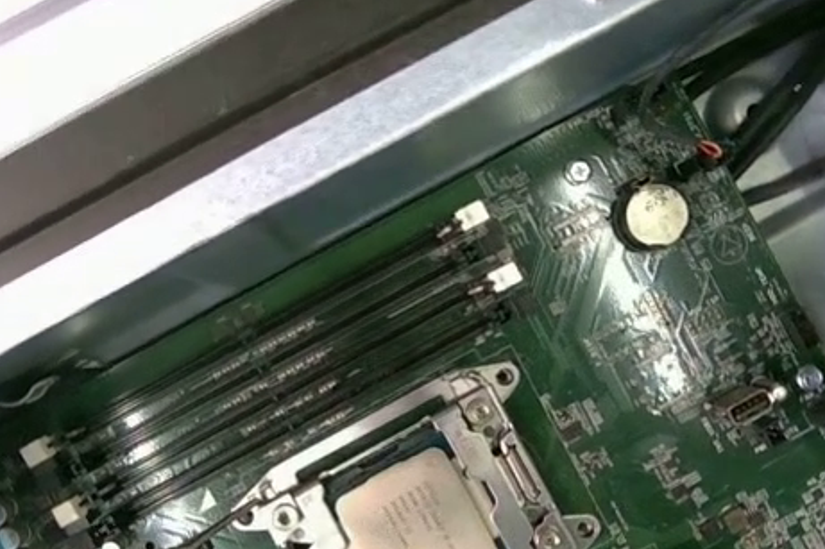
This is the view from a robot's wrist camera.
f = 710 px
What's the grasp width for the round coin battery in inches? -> roughly 1.0 in
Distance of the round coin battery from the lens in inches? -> roughly 8.7 in
